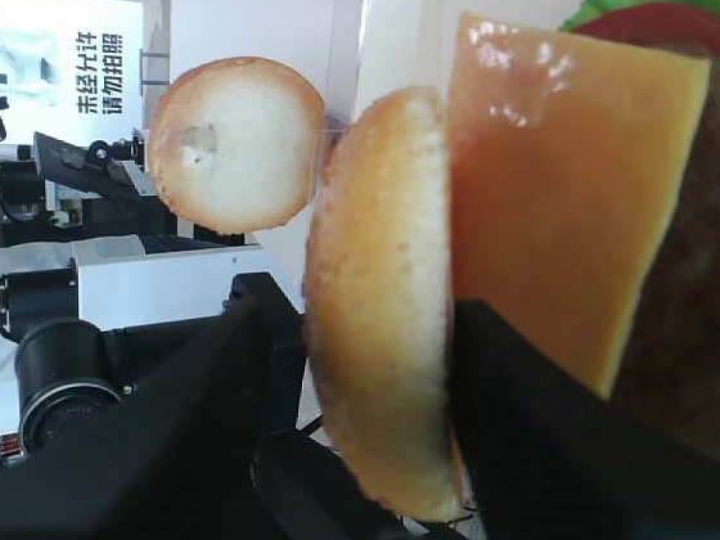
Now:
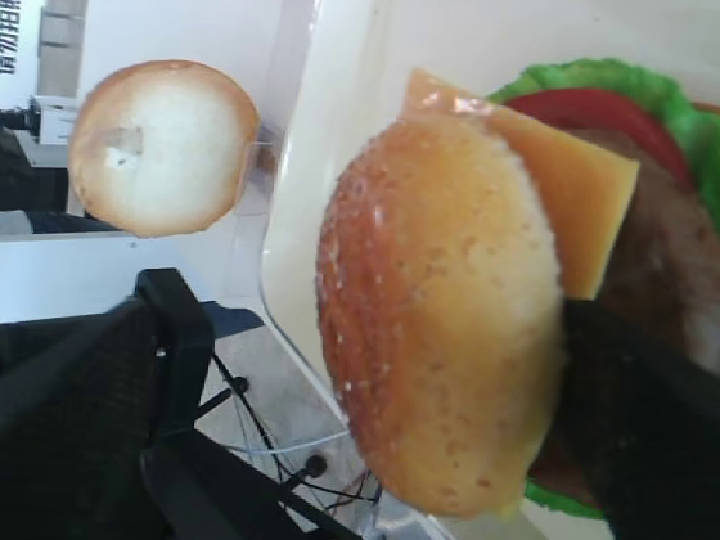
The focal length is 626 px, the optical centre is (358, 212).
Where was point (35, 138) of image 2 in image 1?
[140, 166]
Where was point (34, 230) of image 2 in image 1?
[146, 251]
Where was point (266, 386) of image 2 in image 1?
hidden
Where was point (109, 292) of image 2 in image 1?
[215, 305]
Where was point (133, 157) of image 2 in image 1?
[208, 155]
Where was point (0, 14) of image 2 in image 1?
[105, 59]
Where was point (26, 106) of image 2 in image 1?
[130, 137]
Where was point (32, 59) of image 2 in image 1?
[136, 98]
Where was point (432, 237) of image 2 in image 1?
moved
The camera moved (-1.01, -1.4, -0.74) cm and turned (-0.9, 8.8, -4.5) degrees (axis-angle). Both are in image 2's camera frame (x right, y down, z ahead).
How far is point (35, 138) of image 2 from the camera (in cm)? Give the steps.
Same point in image 1: (140, 166)
Lens distortion: small
Corrected for the turn = (140, 166) rotated by (0.9, -8.8, 4.5) degrees = (30, 130)
Parallax in y = 130 − 138 = -8 px, too small to triangulate
Estimated depth ≈ 122.9 cm
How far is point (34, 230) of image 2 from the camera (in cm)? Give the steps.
Same point in image 1: (146, 251)
Lens distortion: small
Corrected for the turn = (146, 251) rotated by (0.9, -8.8, 4.5) degrees = (30, 222)
Parallax in y = 222 − 230 = -8 px, too small to triangulate
Estimated depth ≈ 101.6 cm
